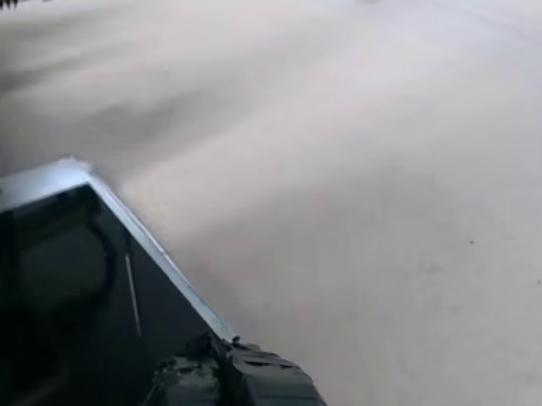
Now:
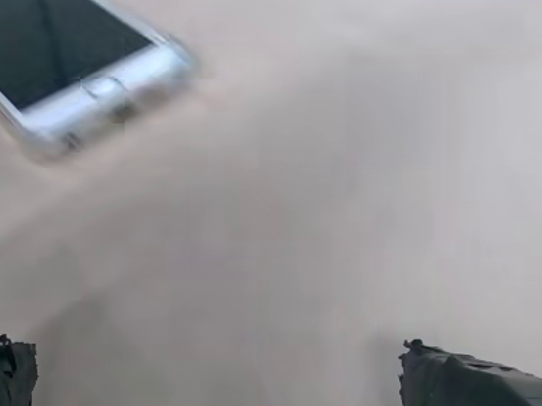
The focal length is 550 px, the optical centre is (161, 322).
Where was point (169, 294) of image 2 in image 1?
out of view
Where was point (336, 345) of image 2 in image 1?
out of view
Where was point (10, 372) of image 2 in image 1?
on the gripper
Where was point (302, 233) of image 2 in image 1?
out of view
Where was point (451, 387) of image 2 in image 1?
on the gripper
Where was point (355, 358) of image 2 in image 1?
out of view
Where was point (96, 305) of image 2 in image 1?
out of view
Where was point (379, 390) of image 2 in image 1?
out of view
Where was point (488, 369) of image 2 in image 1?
on the gripper
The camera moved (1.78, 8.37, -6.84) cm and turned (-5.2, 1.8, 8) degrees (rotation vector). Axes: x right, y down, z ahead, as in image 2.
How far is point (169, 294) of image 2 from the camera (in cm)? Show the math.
In image 1: out of view, so can't triangulate
Depth by eye ≈ 12.8 cm
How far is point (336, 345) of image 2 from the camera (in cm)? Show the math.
In image 1: out of view, so can't triangulate
Depth by eye ≈ 11.4 cm
